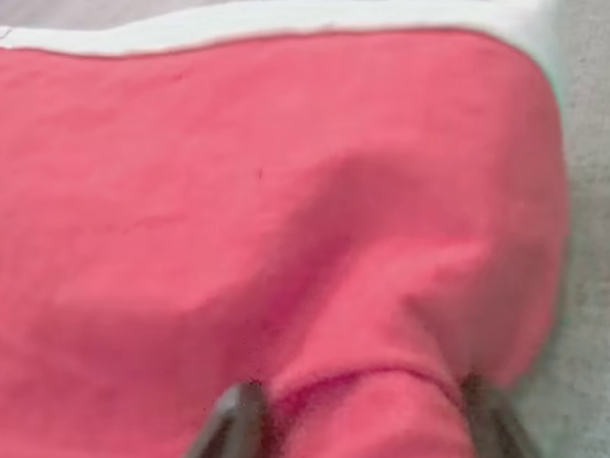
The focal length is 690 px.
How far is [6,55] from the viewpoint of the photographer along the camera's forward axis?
6.47 inches

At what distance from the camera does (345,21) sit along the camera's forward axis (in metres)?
0.14

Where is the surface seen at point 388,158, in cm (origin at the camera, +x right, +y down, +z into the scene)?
(1.3, -1.0, 10.7)

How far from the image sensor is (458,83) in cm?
11.7

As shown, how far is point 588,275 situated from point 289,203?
53 millimetres

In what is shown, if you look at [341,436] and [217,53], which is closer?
[341,436]

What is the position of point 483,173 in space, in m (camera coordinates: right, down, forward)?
(0.027, -0.008, 0.106)

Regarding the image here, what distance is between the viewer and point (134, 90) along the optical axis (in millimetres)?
144

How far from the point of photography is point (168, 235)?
114mm

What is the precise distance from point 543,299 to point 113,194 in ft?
0.24

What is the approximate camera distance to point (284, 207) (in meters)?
0.11

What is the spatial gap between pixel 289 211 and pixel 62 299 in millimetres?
38

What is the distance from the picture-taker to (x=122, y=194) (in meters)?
0.12

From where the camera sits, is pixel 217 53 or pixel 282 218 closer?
pixel 282 218

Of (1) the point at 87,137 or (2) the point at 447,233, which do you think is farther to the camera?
(1) the point at 87,137

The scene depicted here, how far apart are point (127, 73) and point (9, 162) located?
31 mm

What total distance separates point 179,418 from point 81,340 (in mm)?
19

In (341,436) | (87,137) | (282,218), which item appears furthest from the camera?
(87,137)

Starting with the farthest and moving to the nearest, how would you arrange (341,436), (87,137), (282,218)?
(87,137)
(282,218)
(341,436)

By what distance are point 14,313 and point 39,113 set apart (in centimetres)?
4.9

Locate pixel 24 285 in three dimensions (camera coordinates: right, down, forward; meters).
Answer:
(-0.045, 0.009, 0.114)

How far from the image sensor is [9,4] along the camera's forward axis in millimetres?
1976

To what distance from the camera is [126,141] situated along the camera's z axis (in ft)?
0.44
